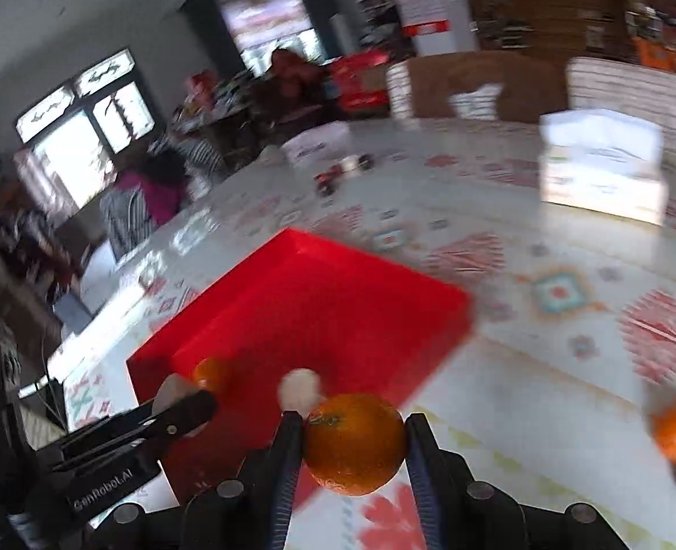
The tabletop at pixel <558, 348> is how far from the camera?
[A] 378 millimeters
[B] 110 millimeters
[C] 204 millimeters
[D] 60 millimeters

C

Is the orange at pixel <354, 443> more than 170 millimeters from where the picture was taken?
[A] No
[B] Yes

A

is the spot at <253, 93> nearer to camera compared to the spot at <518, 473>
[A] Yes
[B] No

B

